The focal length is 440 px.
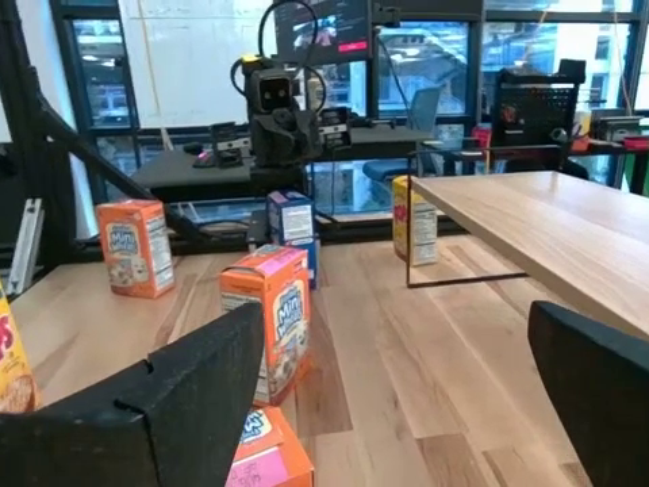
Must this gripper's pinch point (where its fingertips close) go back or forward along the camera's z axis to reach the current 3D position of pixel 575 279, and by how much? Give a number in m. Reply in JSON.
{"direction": "forward", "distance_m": 0.131}

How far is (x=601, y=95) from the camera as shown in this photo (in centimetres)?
370.1

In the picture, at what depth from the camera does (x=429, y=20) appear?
3434 mm

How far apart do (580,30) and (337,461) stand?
4.382 metres

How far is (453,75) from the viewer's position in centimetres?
354.5

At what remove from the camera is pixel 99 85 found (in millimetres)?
3379

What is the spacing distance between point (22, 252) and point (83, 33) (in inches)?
130.49

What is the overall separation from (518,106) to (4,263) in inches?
88.29

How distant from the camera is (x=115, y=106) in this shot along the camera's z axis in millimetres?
3405

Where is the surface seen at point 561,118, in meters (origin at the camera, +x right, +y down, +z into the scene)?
(1.270, -0.670, 2.233)

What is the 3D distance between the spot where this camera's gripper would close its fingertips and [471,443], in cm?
26.5

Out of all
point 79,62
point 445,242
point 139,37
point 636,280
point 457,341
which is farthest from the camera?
point 79,62

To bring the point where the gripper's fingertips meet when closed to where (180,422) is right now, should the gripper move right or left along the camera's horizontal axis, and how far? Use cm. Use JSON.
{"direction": "left", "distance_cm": 4.2}

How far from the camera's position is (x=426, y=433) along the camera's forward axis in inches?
13.10

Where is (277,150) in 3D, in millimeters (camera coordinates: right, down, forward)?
(-54, -111, 531)

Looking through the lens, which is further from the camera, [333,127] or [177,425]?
[333,127]

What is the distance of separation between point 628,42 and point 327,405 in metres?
4.596

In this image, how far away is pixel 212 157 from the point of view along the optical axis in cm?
126.6

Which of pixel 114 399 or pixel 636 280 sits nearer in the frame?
pixel 114 399

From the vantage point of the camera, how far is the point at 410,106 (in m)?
3.553

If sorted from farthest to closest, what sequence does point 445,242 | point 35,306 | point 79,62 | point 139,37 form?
point 79,62 > point 139,37 > point 445,242 > point 35,306

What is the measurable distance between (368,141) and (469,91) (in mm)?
2867

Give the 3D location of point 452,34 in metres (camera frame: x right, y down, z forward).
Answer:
(1.039, -1.694, 3.461)

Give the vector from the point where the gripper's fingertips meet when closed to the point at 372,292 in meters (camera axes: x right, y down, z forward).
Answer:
(0.045, 0.047, 0.472)

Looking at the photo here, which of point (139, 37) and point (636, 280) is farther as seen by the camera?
point (139, 37)

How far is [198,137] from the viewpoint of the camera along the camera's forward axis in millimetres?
3246

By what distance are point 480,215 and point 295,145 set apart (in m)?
0.240
